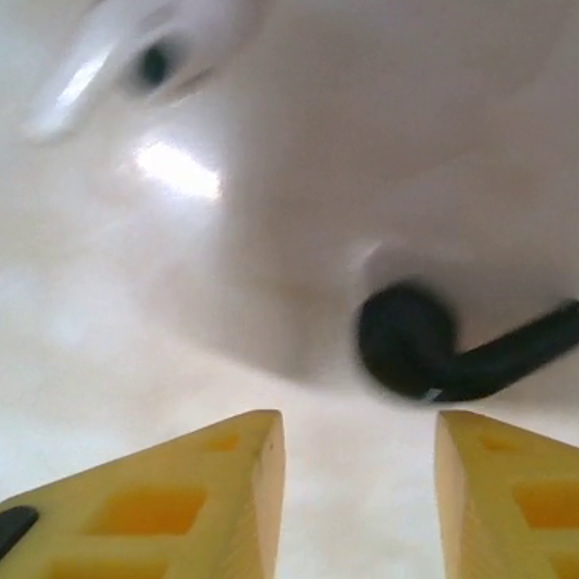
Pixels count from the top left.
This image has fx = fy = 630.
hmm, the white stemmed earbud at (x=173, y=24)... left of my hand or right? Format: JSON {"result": "left"}
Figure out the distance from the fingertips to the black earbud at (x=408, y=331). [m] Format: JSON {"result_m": 0.019}
